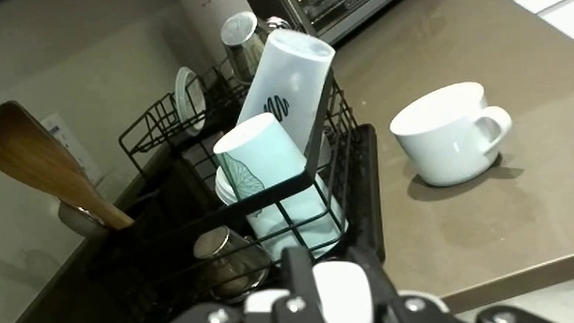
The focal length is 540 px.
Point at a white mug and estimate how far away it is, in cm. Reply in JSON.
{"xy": [450, 129], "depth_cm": 49.1}
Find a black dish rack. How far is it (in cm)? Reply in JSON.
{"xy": [146, 265], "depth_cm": 57.7}
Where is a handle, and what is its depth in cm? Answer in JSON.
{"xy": [492, 113], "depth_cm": 47.4}
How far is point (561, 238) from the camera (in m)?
0.391
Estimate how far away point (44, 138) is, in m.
0.483
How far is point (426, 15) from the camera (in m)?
1.160
